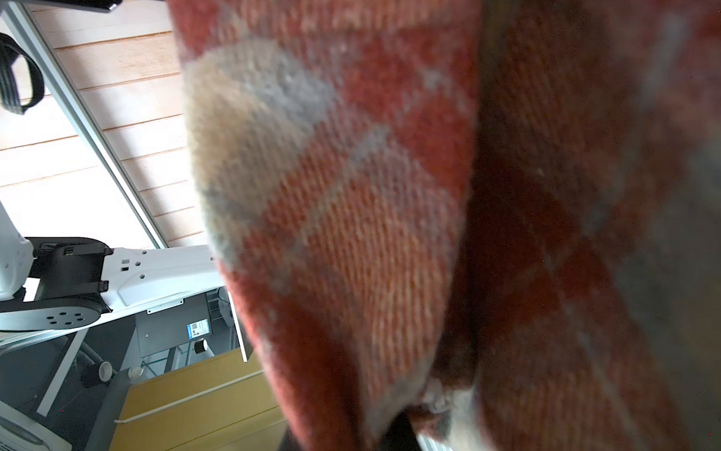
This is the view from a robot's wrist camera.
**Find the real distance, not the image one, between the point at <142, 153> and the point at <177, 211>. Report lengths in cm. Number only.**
13.6

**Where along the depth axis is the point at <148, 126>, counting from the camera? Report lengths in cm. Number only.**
50.6

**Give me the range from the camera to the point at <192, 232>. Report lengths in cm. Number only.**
66.1

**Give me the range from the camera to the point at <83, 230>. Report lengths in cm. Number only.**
59.9

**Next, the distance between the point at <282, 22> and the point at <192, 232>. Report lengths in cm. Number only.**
73.3

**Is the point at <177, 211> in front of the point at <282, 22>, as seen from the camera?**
No.

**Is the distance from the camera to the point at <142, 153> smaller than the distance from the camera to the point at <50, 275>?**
No.

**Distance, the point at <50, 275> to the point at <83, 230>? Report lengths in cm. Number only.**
40.6

